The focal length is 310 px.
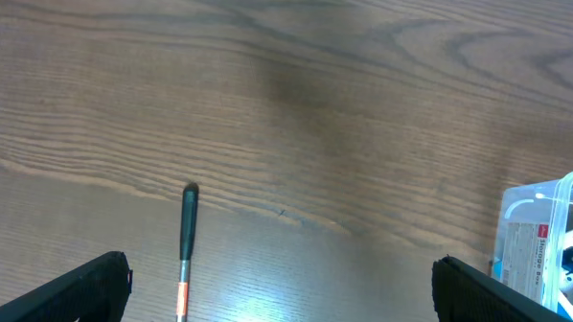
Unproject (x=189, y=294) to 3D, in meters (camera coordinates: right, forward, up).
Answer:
(-0.112, 0.355, -0.154)

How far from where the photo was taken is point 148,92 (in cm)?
39.3

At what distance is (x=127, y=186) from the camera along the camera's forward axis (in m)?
0.37

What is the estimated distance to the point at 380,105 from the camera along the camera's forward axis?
389 millimetres

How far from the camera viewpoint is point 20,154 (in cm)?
38.1

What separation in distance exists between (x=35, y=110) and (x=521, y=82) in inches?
24.37

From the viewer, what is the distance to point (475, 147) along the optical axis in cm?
38.1

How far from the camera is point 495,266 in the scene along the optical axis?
351 mm

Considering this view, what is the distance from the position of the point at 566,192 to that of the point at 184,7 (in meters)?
0.47

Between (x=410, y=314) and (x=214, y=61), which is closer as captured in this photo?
(x=410, y=314)

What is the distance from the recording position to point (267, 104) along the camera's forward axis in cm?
39.0

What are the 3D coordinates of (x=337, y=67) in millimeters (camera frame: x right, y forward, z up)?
(65, 397, 119)

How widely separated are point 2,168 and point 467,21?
2.035 ft

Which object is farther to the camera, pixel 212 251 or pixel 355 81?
pixel 355 81

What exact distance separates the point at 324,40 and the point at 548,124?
297mm

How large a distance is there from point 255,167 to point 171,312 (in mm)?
193

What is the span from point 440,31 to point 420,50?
39 millimetres

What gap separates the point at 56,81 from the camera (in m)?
0.40

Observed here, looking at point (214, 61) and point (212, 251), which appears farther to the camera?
point (214, 61)

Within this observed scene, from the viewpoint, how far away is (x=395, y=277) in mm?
359

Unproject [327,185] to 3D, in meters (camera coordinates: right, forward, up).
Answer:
(0.049, 0.375, -0.029)
